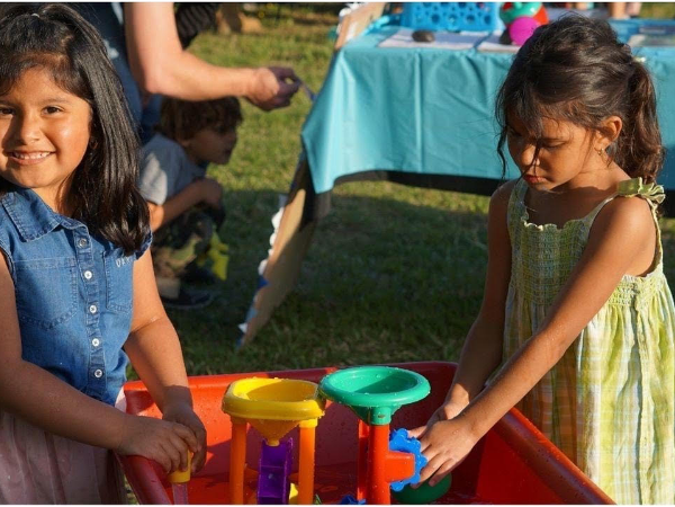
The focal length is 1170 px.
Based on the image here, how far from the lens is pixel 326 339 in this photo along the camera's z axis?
359 cm

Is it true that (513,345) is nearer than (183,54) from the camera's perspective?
Yes

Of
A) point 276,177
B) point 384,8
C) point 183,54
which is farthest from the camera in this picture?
point 276,177

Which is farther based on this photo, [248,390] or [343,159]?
[343,159]

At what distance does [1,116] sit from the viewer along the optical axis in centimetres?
161

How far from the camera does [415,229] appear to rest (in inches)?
187

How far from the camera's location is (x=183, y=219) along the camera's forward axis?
380 cm

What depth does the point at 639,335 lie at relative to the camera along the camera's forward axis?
1849 mm

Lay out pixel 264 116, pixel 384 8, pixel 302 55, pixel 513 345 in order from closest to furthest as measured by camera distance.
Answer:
pixel 513 345, pixel 384 8, pixel 264 116, pixel 302 55

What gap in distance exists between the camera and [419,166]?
10.9 feet

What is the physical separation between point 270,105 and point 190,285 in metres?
1.05

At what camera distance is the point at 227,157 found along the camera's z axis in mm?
3705

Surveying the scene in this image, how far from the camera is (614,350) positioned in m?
1.86

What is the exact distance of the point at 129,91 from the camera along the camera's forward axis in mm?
2911

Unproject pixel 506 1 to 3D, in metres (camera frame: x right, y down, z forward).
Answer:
(0.53, -0.79, 3.65)

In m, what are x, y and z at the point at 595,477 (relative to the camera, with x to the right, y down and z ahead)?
(0.41, 0.36, 1.86)

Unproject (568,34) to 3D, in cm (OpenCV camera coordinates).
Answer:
(35, -33, 176)

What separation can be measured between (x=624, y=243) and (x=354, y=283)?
2370 millimetres

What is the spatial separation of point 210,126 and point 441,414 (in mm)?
1984

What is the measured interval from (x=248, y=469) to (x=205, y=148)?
1965 millimetres

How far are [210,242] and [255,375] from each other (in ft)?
7.19

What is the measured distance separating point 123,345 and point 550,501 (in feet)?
2.41

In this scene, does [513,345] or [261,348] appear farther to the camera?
[261,348]
